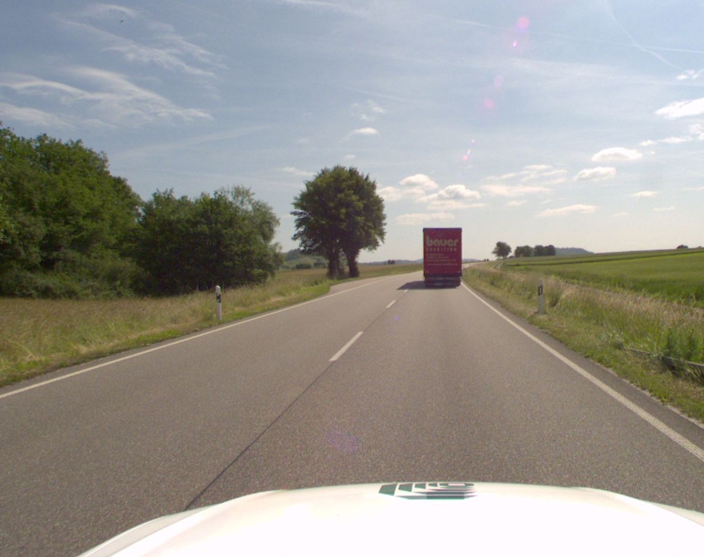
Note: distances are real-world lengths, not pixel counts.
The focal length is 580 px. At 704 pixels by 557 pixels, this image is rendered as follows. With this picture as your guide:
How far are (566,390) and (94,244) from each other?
62622 millimetres

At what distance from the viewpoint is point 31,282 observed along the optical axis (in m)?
53.6

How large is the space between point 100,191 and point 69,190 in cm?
1516

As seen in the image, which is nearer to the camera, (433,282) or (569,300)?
(569,300)

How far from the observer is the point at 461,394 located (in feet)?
22.1

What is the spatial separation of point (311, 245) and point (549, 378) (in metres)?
59.5

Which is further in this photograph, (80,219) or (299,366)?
(80,219)

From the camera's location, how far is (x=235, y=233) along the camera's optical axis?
2629 inches

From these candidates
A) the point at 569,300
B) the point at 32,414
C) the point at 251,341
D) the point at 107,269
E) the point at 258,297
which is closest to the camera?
the point at 32,414

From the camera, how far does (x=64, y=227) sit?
192 ft

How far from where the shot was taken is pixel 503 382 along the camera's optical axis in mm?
7419

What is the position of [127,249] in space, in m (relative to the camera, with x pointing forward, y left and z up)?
(70.96, 25.46, 3.39)

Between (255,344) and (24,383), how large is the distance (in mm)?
4329

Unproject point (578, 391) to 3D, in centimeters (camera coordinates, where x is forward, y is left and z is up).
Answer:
(676, -276, -134)

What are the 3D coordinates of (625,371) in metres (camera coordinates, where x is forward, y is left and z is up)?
(7.58, -3.76, -1.25)

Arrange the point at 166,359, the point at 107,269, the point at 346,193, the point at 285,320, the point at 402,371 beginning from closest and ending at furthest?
the point at 402,371, the point at 166,359, the point at 285,320, the point at 107,269, the point at 346,193

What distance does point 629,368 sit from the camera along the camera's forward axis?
7.64 meters

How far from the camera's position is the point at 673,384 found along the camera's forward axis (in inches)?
257

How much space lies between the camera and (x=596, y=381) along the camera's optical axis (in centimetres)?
728

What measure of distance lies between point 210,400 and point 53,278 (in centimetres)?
5477

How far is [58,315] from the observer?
67.6 ft

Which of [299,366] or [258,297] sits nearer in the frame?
[299,366]

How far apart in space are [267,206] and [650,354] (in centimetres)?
7299
